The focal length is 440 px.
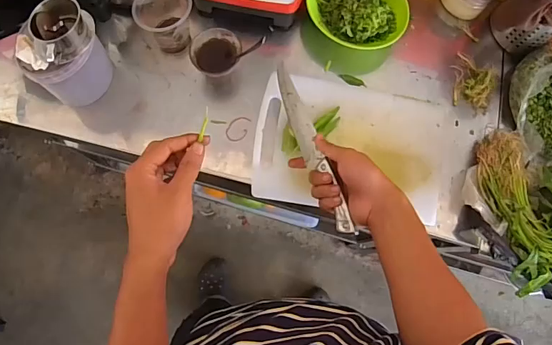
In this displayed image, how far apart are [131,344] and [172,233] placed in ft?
0.39

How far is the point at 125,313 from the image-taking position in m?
0.39

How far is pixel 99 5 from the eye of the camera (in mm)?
608

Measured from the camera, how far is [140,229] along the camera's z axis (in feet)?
1.34

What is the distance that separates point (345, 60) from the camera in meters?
0.79

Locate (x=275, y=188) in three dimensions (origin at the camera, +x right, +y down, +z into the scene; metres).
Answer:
(0.000, 0.024, 0.673)

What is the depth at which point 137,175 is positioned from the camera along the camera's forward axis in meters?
0.43

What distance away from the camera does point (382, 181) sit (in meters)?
0.54

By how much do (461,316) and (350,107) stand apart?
0.38 metres

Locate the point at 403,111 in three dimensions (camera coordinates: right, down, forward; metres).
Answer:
(0.210, -0.102, 0.699)

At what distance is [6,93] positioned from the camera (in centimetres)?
67.3

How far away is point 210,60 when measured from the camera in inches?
25.74

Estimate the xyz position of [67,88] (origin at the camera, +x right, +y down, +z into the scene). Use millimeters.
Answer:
(-341, -144, 658)

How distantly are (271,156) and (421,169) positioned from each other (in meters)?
0.24

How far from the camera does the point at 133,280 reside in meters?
0.40
